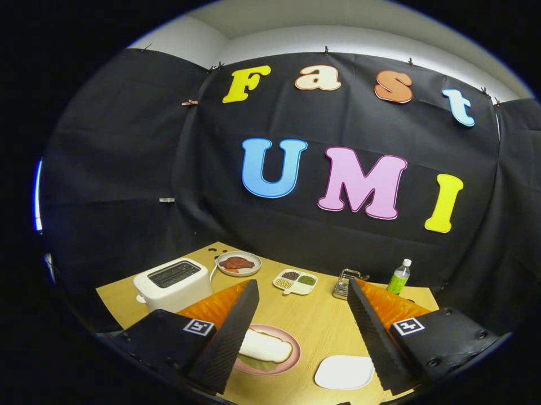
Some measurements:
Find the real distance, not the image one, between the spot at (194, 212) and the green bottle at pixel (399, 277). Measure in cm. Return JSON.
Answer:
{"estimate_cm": 109.2}
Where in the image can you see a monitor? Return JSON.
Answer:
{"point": null}
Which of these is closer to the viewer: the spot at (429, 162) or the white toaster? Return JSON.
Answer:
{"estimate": "white toaster"}
